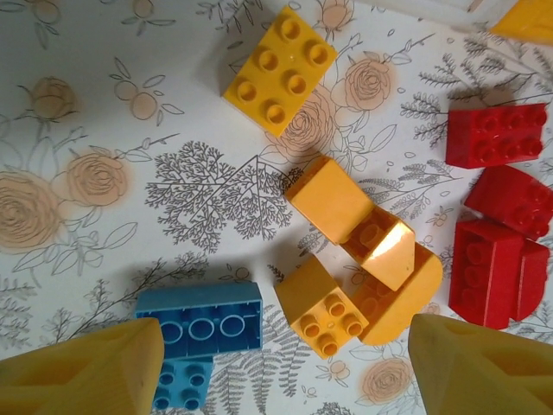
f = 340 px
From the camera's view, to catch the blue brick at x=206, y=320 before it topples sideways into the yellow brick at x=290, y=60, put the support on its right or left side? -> Right.
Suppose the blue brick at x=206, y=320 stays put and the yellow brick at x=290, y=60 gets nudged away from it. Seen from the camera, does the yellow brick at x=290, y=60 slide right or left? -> Right.
